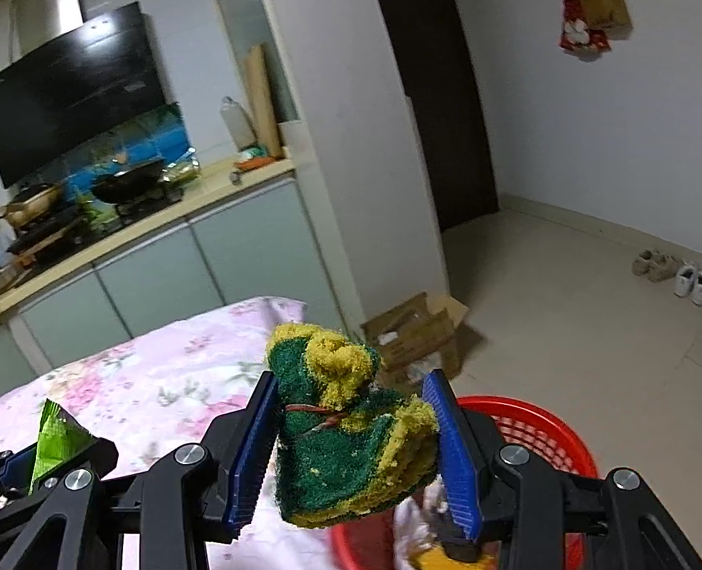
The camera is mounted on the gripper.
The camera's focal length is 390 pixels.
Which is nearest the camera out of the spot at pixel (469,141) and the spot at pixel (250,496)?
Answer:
I'd say the spot at pixel (250,496).
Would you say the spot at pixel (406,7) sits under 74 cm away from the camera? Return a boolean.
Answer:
false
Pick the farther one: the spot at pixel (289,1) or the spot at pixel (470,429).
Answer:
Looks like the spot at pixel (289,1).
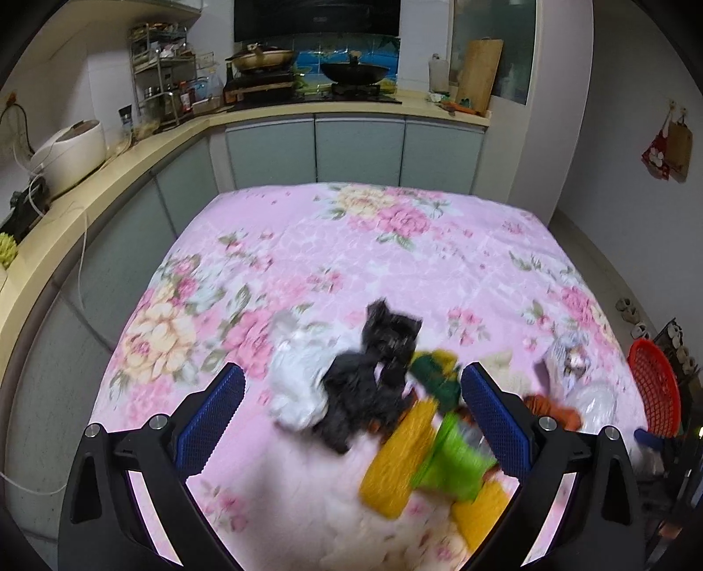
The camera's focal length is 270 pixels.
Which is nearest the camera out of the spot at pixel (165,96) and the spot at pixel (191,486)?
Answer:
I'd say the spot at pixel (191,486).
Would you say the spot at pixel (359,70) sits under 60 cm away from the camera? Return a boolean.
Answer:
false
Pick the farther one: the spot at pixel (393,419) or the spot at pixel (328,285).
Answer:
Looks like the spot at pixel (328,285).
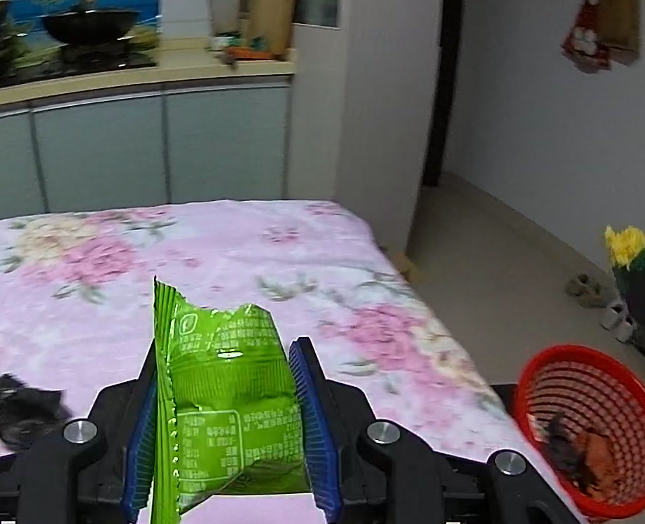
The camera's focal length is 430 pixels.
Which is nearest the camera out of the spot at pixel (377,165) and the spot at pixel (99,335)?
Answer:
I'd say the spot at pixel (99,335).
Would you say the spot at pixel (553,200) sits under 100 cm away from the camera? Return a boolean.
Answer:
false
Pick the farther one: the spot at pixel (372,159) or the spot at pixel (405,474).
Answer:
Looks like the spot at pixel (372,159).
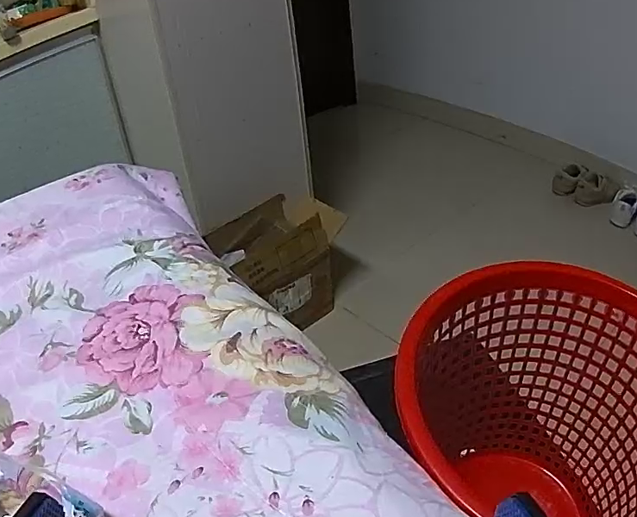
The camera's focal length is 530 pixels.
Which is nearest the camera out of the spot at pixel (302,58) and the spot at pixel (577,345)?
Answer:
I'd say the spot at pixel (577,345).
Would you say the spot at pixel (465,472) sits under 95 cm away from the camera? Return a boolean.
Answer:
true
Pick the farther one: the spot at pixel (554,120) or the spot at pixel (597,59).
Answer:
Looks like the spot at pixel (554,120).
